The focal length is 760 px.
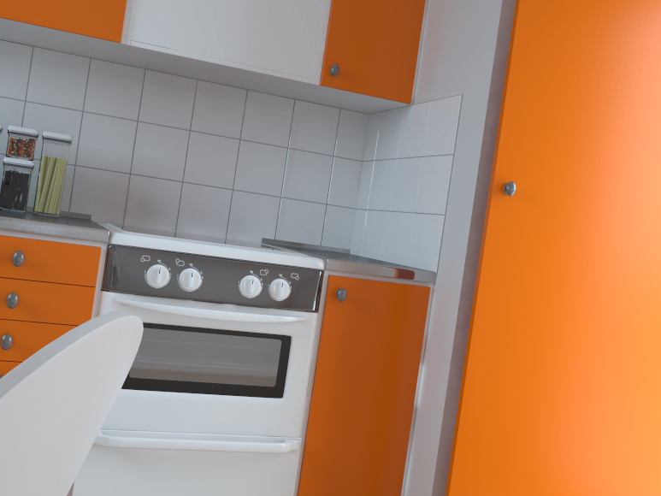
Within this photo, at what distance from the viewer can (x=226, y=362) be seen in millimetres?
2111

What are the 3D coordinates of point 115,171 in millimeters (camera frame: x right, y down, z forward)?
(-747, -266, 2603)

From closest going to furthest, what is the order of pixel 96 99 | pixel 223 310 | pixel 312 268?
pixel 223 310
pixel 312 268
pixel 96 99

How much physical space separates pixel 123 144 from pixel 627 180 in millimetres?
1629

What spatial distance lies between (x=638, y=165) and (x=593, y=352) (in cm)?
55

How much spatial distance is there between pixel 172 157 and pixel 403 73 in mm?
860

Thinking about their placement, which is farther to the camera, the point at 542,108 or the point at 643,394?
the point at 643,394

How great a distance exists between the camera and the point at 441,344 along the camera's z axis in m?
2.26

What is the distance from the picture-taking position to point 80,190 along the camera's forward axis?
256 centimetres

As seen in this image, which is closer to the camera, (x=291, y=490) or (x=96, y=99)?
(x=291, y=490)

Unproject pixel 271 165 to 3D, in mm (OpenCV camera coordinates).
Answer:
(-220, -308, 2809)

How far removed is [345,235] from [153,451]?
120 centimetres

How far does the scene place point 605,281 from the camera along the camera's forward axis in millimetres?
2210

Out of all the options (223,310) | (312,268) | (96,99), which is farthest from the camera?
(96,99)

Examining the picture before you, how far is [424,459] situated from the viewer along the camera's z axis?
2.27m

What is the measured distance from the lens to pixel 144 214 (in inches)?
104

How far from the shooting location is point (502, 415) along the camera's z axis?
214 cm

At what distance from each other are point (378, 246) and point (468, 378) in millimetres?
745

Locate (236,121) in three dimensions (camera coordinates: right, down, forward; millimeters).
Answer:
(-344, -461, 2745)

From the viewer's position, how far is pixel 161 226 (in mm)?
2674

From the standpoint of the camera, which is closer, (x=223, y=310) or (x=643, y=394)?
(x=223, y=310)

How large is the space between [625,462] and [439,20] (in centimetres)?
148

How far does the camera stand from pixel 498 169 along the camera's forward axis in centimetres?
209
